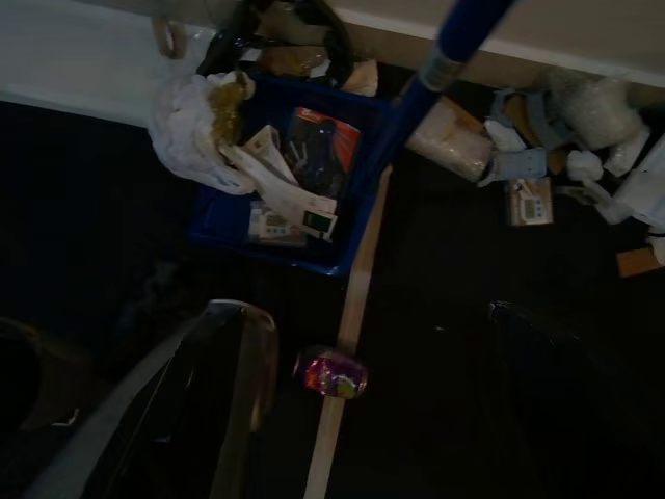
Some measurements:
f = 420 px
### camera to the crumpled white bag at (x=187, y=131) distance pls
~58.2 cm

### Work out how far the spot at pixel (x=237, y=45) is from the camera's viewpoint.
~63.3 cm

### Straight-line distance, the crumpled white bag at (x=187, y=131) to the red-and-black packet at (x=317, y=140)?
~18.5 cm

### how far is the spot at pixel (x=237, y=45) from the paper cup at (x=450, y=140) in real life
~35.4 cm

### In this picture, how far from the camera is the paper cup at (x=450, y=140)?
~59.8 cm

### So how far away from us is the spot at pixel (x=523, y=96) in this picture?
~64.1 cm

### the spot at pixel (x=507, y=244) further than 90 cm from cam
Nope

